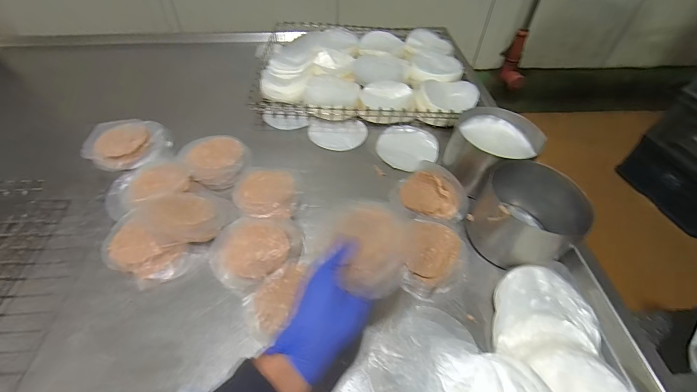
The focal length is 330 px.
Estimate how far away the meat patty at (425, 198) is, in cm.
56.9
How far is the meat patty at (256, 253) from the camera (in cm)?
48.9
